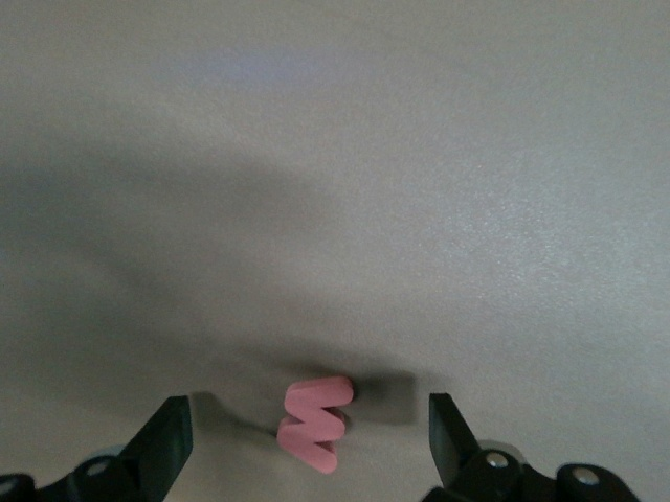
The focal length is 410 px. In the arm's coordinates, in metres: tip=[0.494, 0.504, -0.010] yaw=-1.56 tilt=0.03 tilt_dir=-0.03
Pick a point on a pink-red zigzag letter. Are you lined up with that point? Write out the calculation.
Pink-red zigzag letter: pixel (315, 425)
Spot straight below the gripper: (310, 399)
Gap right in the image: about 0.002 m
Gap up in the image: about -0.004 m
Image right, in the arm's axes = (cos(yaw), sin(yaw)) = (cos(-1.56), sin(-1.56)) = (0.011, -1.000)
Image up, in the arm's axes = (-sin(yaw), cos(yaw)) = (1.000, 0.011)
Move = gap right * image right + gap up * image up = 0.002 * (0.011, -1.000) + (-0.004) * (1.000, 0.011) = (-0.004, -0.002) m
Goal = tip + move = (0.494, 0.504) + (-0.004, -0.002) = (0.490, 0.502) m
Length of the move = sqrt((-0.004)^2 + (-0.002)^2) = 0.004 m
Lined up (within 0.02 m)? 0.004 < 0.02, so yes
